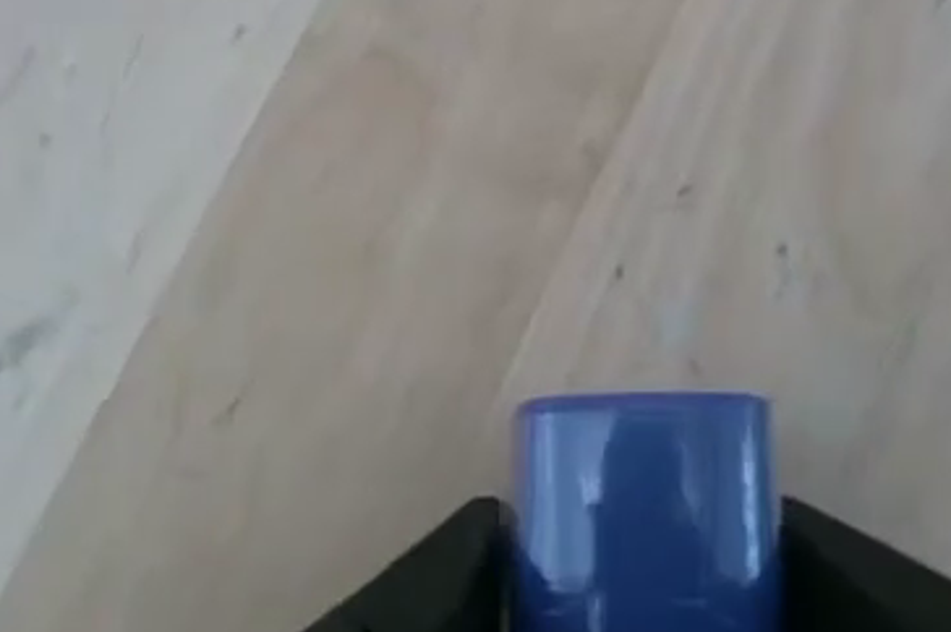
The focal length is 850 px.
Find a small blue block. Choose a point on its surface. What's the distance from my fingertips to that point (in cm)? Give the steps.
Where the fingertips would meet: at (626, 525), depth ≈ 11.0 cm
Small blue block: at (644, 562), depth ≈ 8.6 cm
Forward = object depth − fingertip depth = 8.6 − 11.0 = -2.4 cm
Right of the fingertips ≈ 0.0 cm
Down from the fingertips ≈ 0.0 cm
Total distance = √(forward² + right² + down²) = √((-2.4)² + 0.0² + 0.0²) = 2.4 cm
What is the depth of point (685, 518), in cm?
8.7
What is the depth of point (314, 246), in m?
0.12
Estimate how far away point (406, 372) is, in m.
0.12
